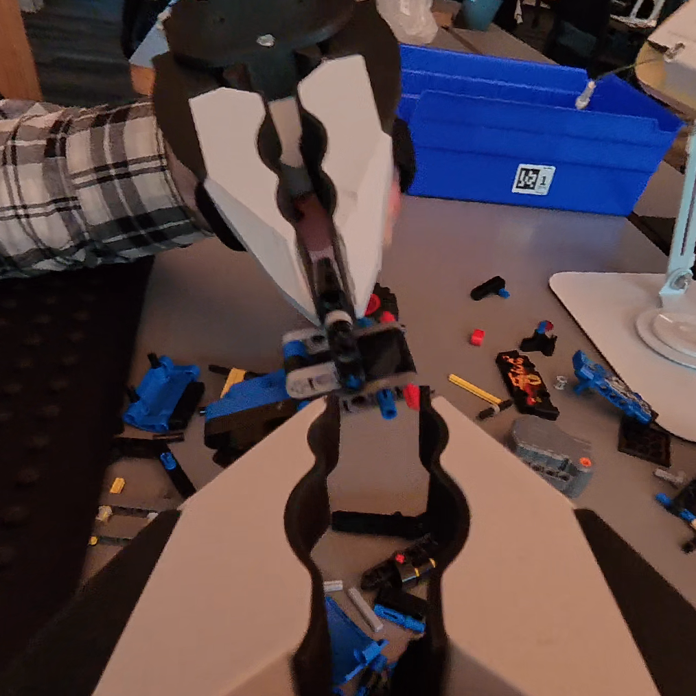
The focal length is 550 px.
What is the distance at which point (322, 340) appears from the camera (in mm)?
174

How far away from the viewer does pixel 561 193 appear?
0.645 metres

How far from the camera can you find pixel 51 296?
0.378 meters

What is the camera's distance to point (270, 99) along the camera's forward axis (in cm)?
24.0

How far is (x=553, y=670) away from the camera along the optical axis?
6.0 centimetres

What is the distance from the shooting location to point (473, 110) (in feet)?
1.926

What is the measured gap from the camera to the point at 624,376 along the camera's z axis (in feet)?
1.302

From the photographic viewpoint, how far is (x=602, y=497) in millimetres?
301

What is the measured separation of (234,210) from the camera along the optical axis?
193 mm

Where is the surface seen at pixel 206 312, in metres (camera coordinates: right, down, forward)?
(-0.100, -0.018, 0.419)
